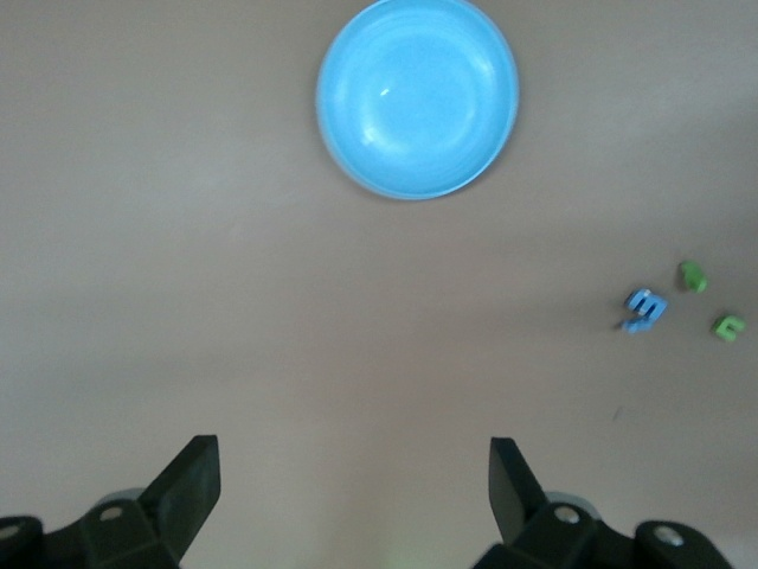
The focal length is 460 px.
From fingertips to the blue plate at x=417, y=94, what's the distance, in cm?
41.7 cm, roughly.
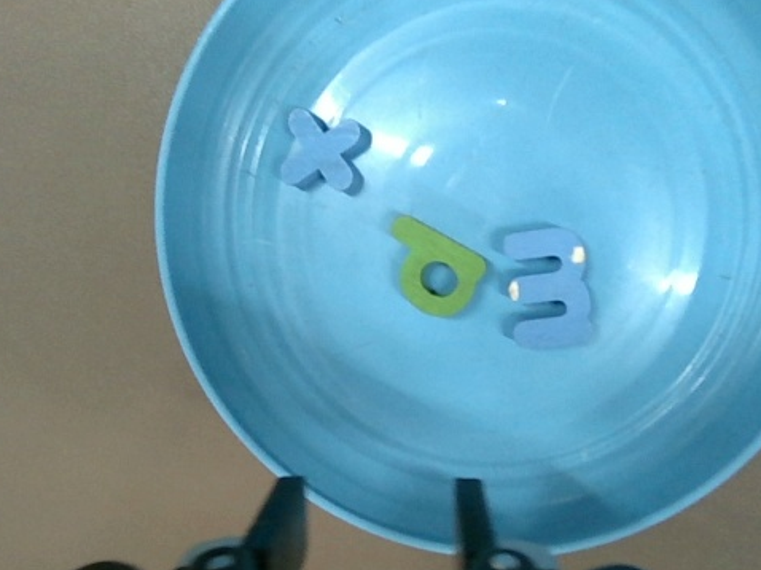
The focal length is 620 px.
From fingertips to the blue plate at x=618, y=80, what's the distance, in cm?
14.8 cm, roughly.
